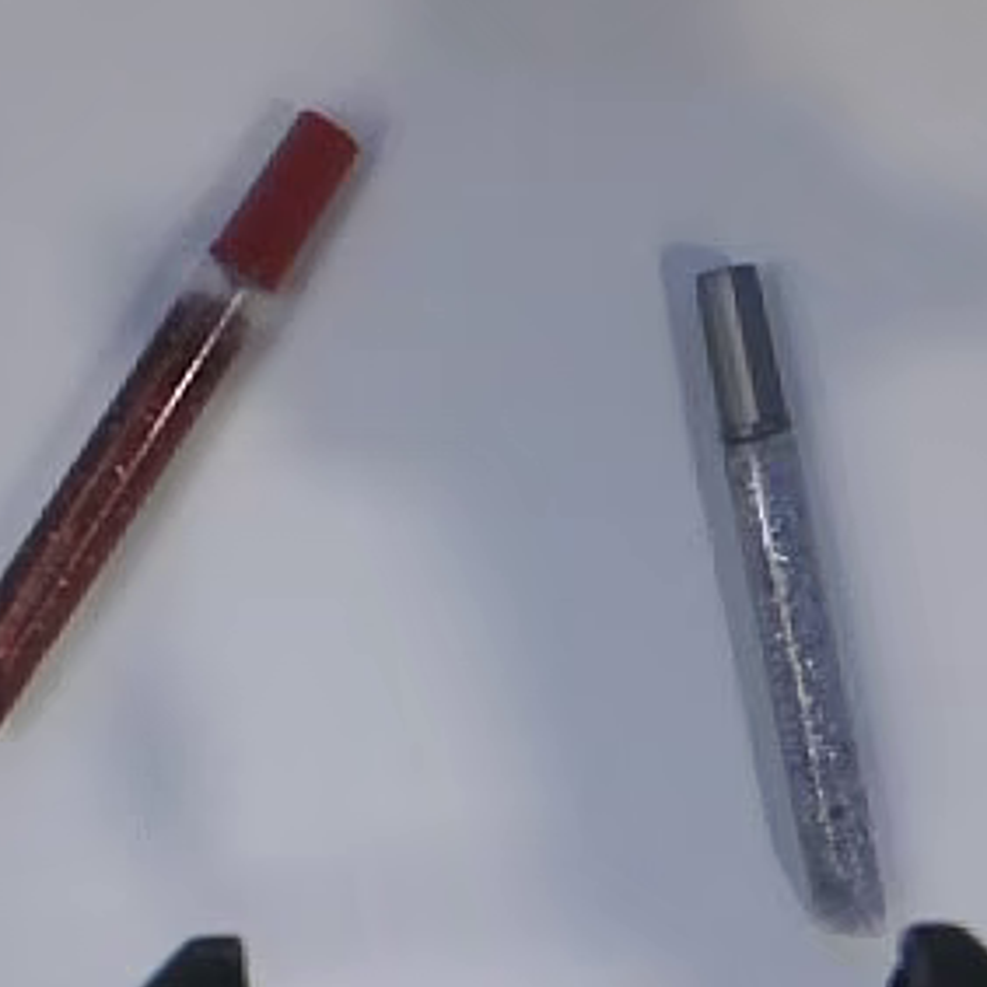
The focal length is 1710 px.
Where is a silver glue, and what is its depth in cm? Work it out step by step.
Location: (792, 596)
Endpoints: (729, 269), (850, 930)
Size in pixels = √((850 − 729)² + (930 − 269)²) = 672 px
Physical size ≈ 12.7 cm
Depth = focal length × physical size / size in pixels = 1710 × 12.7 / 672 = 32.3 cm
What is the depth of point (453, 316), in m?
0.33
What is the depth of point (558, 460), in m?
0.33
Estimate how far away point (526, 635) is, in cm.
33.1
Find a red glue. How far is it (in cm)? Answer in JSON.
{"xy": [141, 477], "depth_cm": 31.5}
